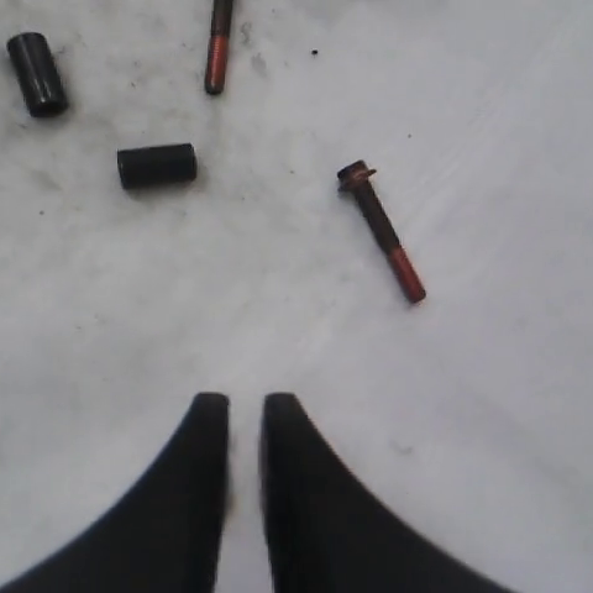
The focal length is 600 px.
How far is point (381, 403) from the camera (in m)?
0.290
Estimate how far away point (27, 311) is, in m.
0.264
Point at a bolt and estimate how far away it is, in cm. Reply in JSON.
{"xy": [353, 178], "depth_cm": 29.1}
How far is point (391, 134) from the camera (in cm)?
31.7
